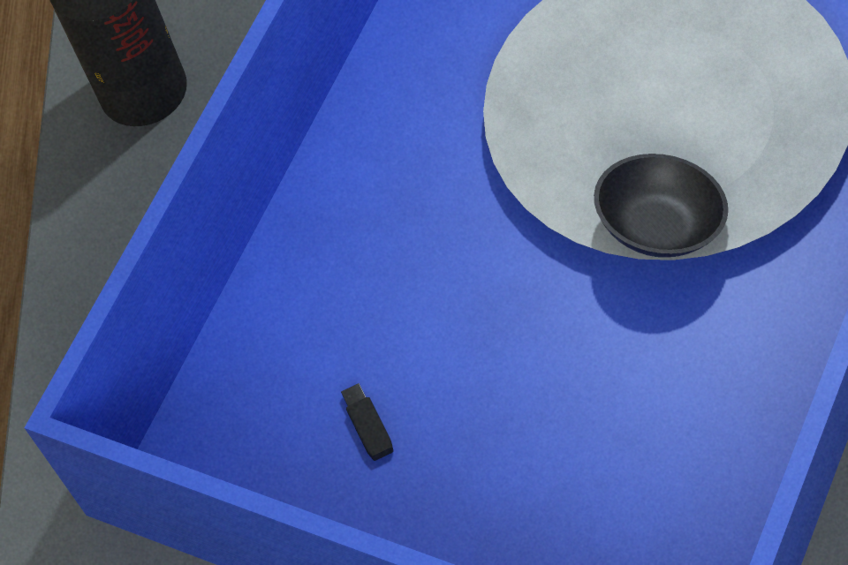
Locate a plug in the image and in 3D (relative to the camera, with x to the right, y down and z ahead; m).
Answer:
(367, 423), at (-0.033, 0.083, 1.202)

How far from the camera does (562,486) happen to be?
1.175 m

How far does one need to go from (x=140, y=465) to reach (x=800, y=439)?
1.136 feet

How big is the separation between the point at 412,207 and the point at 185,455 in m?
0.212

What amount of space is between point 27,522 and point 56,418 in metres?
0.123

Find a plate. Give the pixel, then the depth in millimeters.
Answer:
(672, 99), 1291 millimeters

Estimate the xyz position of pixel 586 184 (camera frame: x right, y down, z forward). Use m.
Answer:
(0.100, -0.060, 1.266)

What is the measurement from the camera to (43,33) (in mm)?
2339

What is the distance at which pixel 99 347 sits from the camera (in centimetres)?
113.9

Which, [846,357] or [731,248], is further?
[731,248]

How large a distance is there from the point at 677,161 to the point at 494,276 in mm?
131

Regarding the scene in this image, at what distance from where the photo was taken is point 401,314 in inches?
49.04

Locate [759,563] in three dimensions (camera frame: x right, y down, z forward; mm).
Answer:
(166, 139, 1012)

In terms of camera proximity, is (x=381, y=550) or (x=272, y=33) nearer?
(x=381, y=550)

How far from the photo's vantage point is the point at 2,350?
7.008 ft

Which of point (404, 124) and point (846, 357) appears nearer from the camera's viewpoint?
point (846, 357)

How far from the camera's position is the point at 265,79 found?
1239mm

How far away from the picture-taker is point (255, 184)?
4.171 ft

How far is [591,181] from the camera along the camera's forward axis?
1268mm
